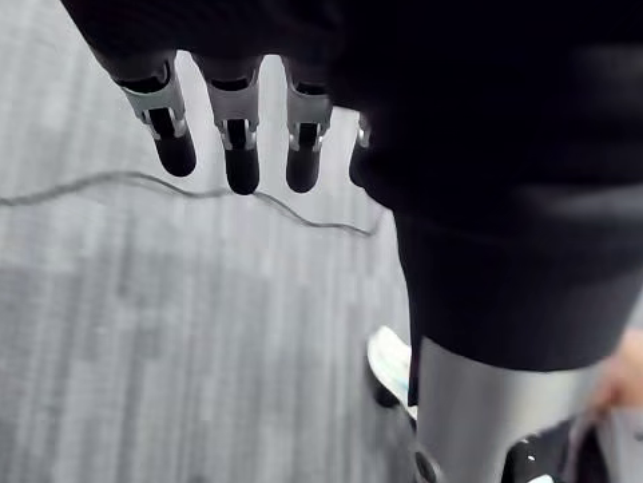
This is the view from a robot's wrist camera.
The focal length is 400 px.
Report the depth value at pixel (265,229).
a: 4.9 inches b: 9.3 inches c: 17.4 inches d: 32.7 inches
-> d
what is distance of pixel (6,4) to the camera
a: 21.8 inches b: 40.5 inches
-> a
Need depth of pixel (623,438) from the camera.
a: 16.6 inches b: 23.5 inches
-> b
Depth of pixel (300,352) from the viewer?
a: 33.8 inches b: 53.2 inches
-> a
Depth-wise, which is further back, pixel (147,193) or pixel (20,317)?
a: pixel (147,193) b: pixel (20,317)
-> a
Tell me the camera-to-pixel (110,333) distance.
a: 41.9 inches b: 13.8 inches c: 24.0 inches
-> c
